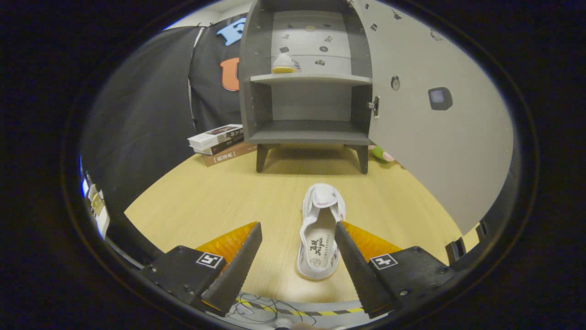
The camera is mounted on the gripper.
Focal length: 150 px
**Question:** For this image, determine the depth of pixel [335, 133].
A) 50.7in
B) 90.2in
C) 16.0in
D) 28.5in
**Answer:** C

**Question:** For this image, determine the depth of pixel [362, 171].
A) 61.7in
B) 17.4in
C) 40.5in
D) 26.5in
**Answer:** B

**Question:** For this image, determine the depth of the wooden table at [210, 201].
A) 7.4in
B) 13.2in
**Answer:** B

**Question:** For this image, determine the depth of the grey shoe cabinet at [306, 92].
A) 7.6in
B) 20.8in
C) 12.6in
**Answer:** B

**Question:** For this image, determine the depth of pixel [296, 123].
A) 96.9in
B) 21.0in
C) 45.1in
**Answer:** B

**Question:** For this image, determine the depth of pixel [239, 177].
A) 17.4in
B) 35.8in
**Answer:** A

